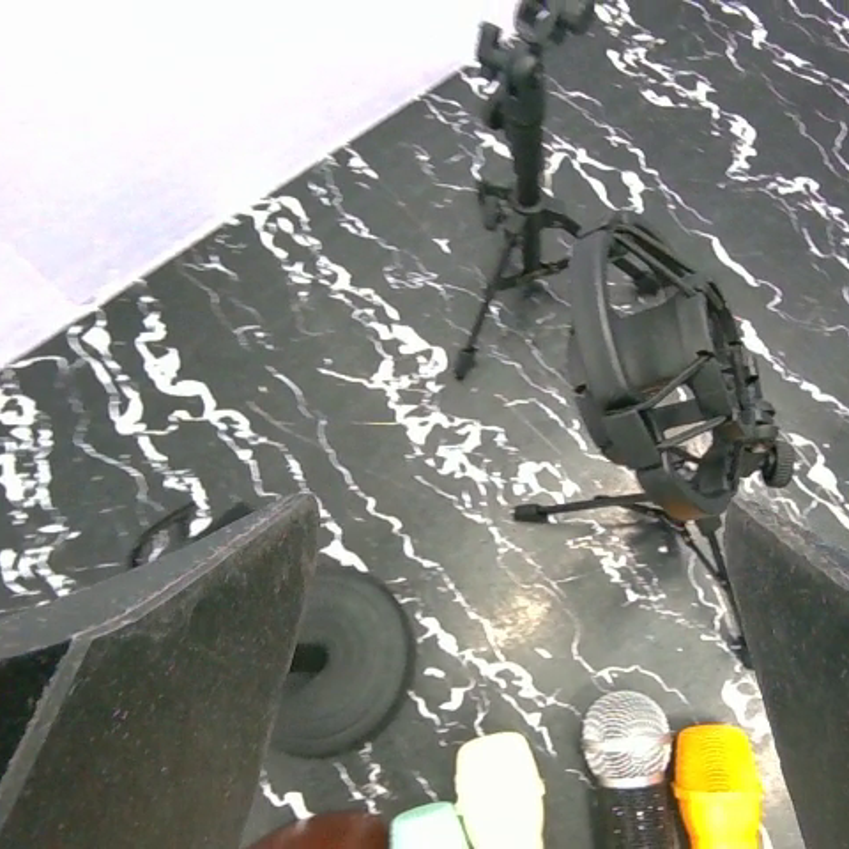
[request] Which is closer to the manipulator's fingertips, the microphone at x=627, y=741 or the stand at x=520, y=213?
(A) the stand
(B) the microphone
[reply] (B) the microphone
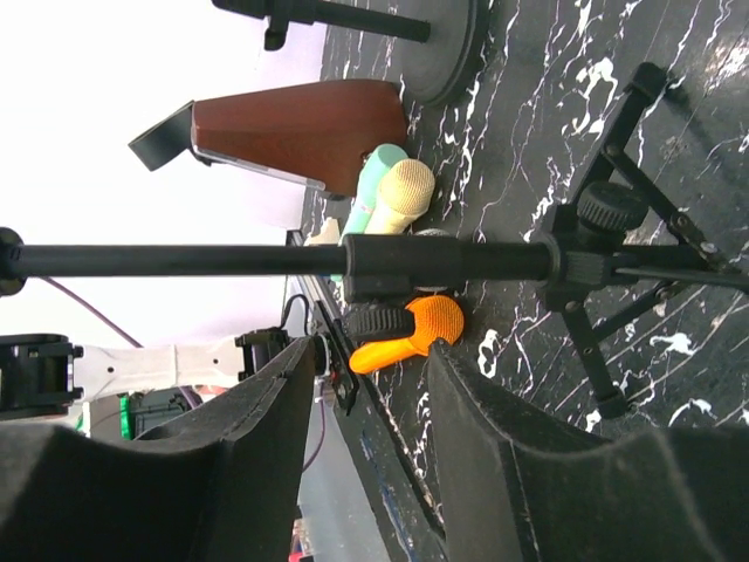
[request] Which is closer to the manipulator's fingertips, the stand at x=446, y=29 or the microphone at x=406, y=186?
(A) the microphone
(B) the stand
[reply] (A) the microphone
